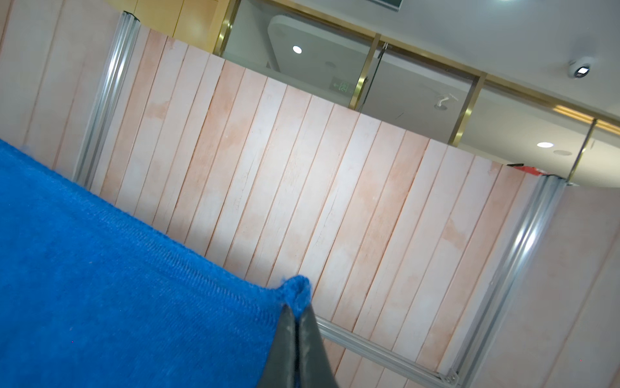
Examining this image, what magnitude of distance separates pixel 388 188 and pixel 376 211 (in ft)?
0.223

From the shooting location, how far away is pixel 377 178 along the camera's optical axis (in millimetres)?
625

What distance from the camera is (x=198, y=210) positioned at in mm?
651

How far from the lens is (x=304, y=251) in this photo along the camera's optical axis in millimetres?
647

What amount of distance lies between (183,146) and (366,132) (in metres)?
0.545

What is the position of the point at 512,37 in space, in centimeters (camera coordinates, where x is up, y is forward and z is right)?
(95.3, 148.0, 130.6)

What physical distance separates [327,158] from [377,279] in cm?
35.5

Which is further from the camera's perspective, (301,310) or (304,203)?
(304,203)

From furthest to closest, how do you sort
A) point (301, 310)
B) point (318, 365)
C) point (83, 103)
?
point (83, 103)
point (301, 310)
point (318, 365)

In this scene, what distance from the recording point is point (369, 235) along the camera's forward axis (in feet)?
2.082

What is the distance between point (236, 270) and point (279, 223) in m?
0.192

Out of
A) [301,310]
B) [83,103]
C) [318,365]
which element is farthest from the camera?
[83,103]

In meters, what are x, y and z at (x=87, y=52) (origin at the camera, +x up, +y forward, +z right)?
(0.378, 0.573, -0.634)

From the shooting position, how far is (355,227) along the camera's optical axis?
2.086 feet

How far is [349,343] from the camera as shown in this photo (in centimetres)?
63.2

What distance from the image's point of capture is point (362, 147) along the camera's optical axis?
623 millimetres

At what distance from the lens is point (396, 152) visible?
0.618m

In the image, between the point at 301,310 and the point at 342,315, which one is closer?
the point at 301,310

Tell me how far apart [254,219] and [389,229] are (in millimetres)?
392

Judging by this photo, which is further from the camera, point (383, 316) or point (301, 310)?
point (383, 316)

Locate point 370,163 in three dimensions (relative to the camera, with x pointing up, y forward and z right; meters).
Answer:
(0.081, 0.625, 0.167)

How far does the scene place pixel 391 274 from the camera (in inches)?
24.99

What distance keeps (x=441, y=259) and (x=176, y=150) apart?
0.824 metres
